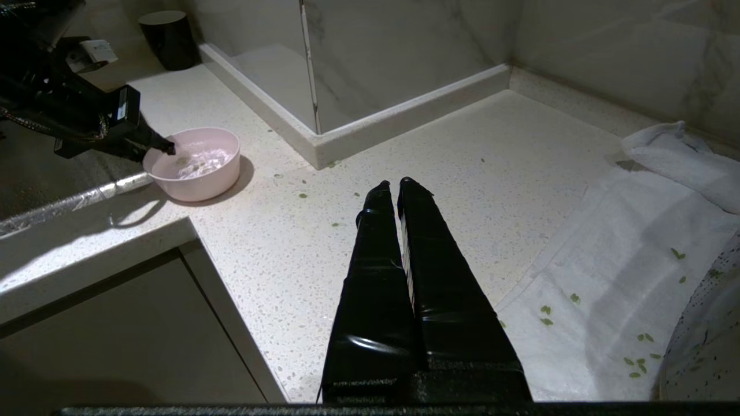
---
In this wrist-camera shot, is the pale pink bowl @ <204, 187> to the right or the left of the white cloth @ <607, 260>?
Left.
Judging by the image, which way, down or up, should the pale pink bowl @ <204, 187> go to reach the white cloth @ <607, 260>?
Down.
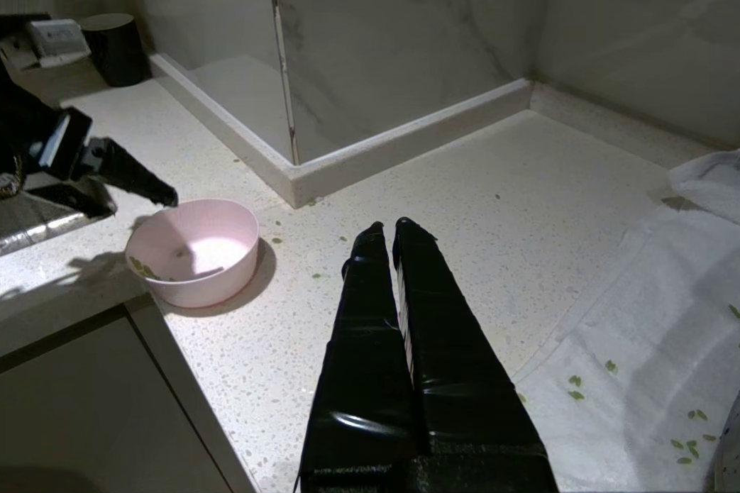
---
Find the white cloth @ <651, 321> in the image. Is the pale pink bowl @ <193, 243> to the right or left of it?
Left.
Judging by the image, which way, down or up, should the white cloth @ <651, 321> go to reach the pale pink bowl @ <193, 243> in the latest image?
Up.
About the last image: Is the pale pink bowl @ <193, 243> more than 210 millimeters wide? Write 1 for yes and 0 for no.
0
